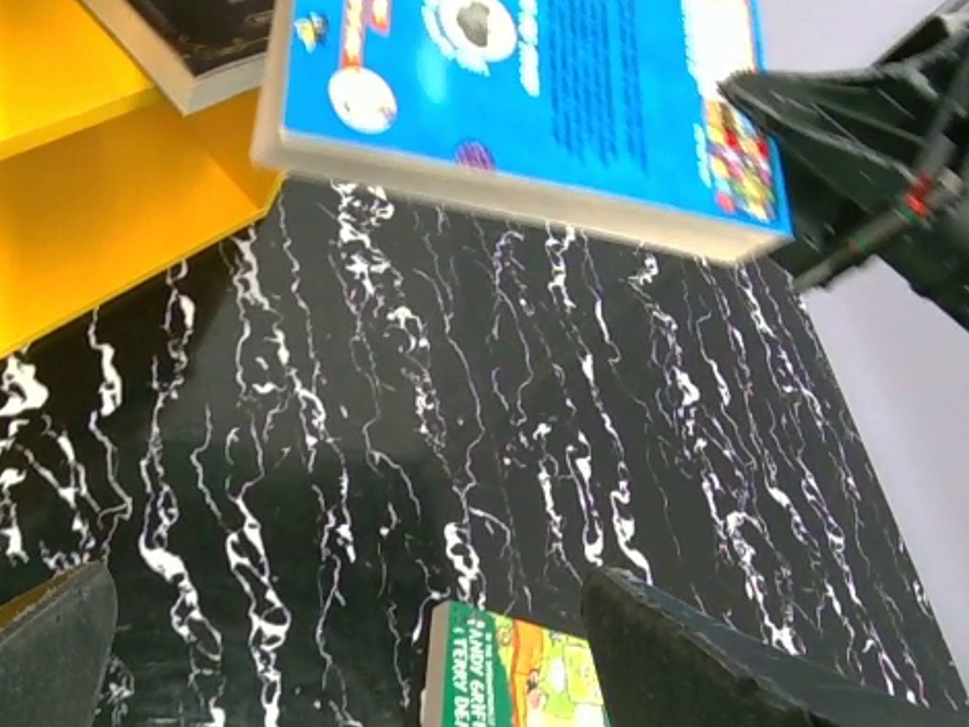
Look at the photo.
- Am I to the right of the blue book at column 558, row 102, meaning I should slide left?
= No
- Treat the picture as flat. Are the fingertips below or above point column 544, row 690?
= Above
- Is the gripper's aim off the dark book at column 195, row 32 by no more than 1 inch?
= No
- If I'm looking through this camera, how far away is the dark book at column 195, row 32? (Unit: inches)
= 14.8
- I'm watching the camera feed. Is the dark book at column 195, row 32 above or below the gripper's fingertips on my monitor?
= Above
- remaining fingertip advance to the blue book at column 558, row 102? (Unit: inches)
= 8.4
